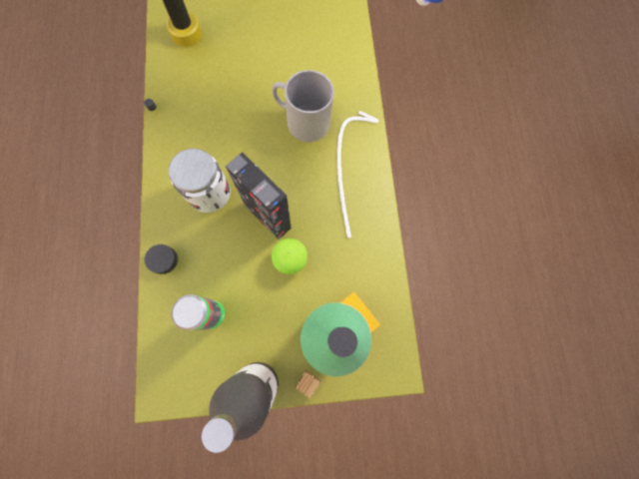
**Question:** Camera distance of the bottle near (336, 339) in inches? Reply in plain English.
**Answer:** The distance from the camera to the bottle near (336, 339) is 14 in.

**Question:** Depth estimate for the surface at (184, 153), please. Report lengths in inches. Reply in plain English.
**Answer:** The picture puts the surface at (184, 153) at a depth of 24 in.

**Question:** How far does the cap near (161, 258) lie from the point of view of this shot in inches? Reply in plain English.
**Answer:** The depth of the cap near (161, 258) is 26 in.

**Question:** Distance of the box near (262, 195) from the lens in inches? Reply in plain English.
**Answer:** The box near (262, 195) sits 21 in from the camera.

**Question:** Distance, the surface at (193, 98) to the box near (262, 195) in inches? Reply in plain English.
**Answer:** The box near (262, 195) lies at a distance from the surface at (193, 98) of about 15 in.

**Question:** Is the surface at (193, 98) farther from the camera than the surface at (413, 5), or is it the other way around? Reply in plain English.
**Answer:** Between the surface at (193, 98) and the surface at (413, 5), the object deeper in the scene is the surface at (413, 5).

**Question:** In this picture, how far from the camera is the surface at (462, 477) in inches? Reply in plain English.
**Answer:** The distance between the lens and the surface at (462, 477) is 56 in.

